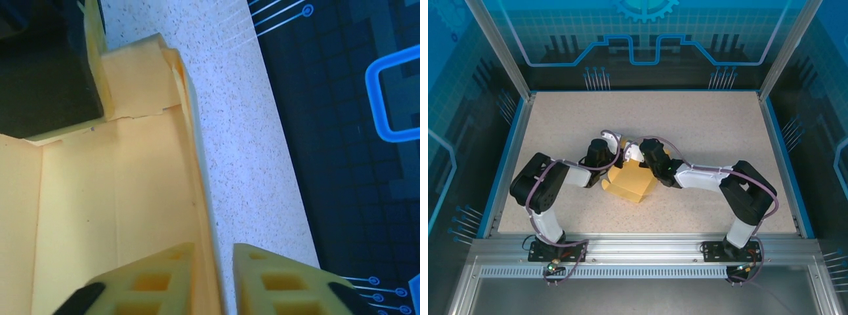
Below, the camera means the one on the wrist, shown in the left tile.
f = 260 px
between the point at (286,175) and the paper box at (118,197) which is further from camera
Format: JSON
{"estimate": "point at (286,175)"}
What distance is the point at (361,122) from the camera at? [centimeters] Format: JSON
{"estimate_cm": 42.2}
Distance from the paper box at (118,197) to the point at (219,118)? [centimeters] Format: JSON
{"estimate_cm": 20.6}
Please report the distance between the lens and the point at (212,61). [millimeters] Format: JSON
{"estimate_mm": 327}
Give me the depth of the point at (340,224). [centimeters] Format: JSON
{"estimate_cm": 48.9}
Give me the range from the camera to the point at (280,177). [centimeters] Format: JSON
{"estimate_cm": 43.0}
